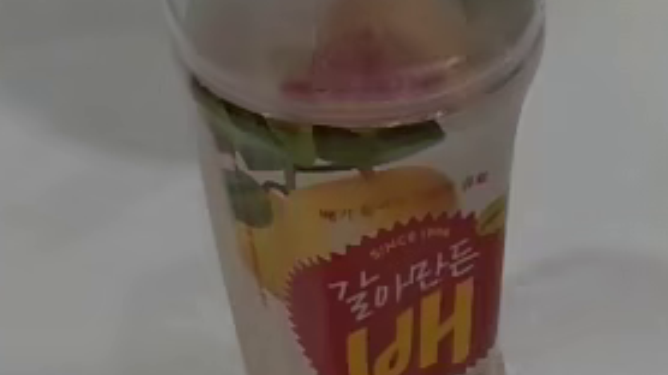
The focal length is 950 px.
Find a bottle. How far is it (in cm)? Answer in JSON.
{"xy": [356, 27], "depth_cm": 14.6}
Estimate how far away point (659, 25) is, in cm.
41.4
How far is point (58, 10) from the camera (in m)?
0.422
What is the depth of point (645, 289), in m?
0.306
